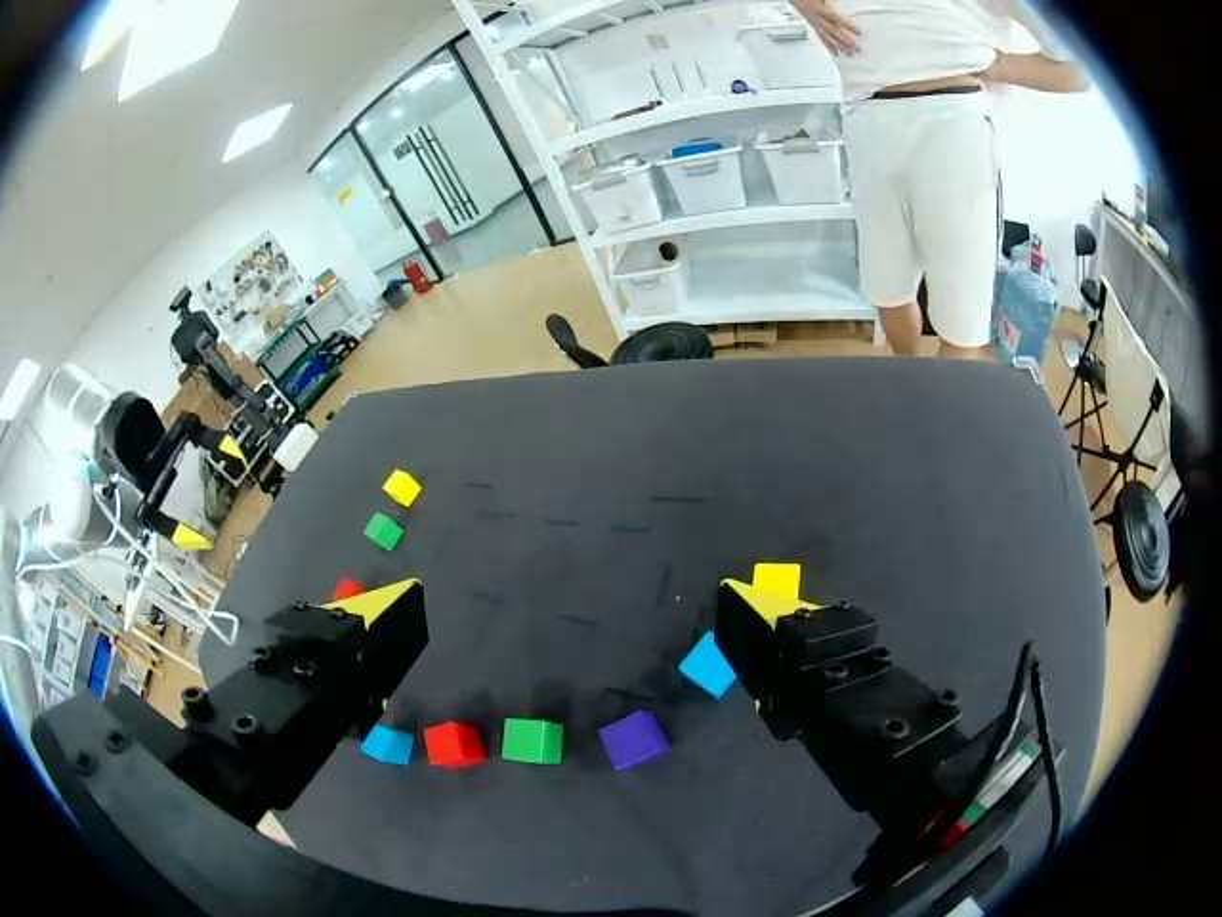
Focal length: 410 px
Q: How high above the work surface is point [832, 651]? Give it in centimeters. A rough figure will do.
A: ~19 centimetres
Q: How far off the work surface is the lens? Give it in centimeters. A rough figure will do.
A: ~27 centimetres
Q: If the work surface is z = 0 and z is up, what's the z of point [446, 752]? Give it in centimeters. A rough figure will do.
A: ~3 centimetres
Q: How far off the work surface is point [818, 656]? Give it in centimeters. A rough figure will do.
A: ~19 centimetres
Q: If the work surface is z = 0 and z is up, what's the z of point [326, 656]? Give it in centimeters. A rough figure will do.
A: ~23 centimetres
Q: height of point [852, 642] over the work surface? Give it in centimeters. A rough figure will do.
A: ~19 centimetres
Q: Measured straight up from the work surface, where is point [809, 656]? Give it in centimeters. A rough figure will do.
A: ~19 centimetres
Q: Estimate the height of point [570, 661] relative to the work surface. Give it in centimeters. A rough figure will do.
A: ~0 centimetres
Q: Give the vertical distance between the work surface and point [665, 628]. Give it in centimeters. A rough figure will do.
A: ~0 centimetres
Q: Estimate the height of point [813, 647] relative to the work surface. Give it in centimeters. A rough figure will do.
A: ~19 centimetres
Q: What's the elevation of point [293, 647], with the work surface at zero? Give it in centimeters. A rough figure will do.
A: ~23 centimetres
